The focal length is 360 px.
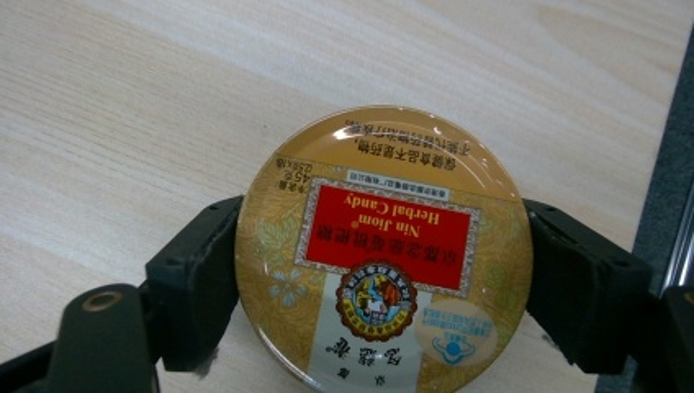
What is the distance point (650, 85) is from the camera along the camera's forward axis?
0.12m

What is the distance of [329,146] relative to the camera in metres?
0.07

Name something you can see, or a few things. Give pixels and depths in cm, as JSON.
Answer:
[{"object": "round gold candy tin", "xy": [385, 252], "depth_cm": 6.9}]

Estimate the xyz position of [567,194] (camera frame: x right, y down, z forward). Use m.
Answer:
(0.069, -0.001, 0.111)

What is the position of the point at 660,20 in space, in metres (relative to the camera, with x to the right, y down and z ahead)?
(0.107, -0.060, 0.120)

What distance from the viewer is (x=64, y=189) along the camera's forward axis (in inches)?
4.13

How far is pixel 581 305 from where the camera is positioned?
0.214ft

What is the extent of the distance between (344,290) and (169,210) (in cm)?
6.5

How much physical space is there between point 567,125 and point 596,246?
0.205ft

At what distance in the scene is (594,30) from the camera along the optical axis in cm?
11.9

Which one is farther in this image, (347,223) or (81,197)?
(81,197)

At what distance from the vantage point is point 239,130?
4.31 inches

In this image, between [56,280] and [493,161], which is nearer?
[493,161]

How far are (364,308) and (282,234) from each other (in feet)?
0.07

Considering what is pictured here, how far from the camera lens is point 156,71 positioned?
111mm

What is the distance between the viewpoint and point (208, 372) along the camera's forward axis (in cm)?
9.6

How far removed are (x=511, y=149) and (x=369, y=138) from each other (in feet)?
0.20
